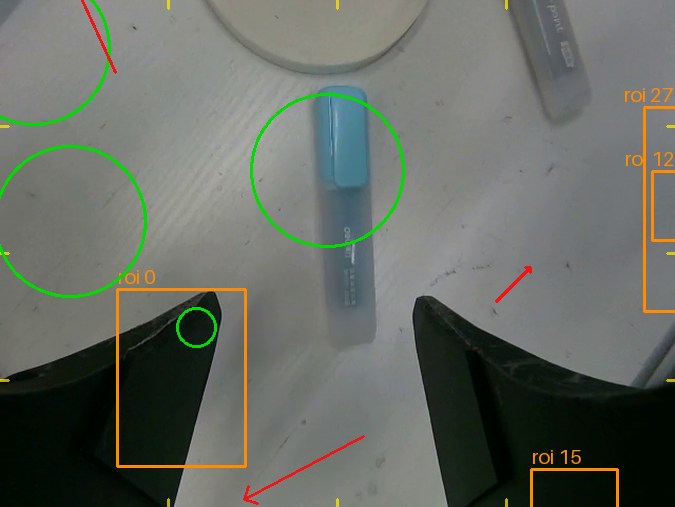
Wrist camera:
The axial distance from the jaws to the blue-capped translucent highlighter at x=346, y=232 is 0.05 m.
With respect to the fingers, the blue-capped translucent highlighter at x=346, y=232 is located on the right.
